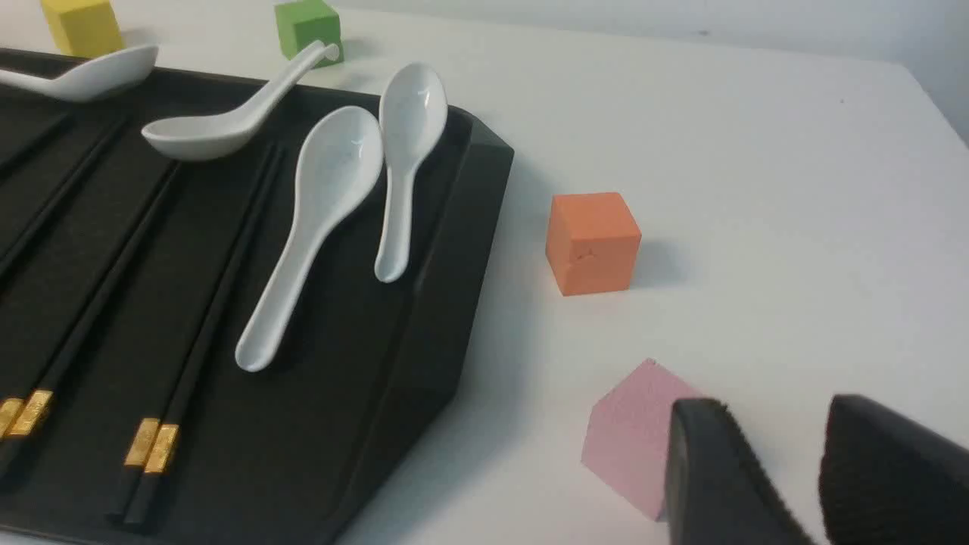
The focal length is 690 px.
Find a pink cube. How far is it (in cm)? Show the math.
Pixel: (628, 439)
Edges: (616, 492), (660, 364)
Span in the image = √((660 − 616)² + (492 − 364)²) = 135 px
Real span ≈ 5.1 cm
Depth = focal length × real span / span in the image = 690 × 5.1 / 135 = 26.1 cm
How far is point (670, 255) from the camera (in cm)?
36.6
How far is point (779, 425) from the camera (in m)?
0.284
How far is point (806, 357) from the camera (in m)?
0.312
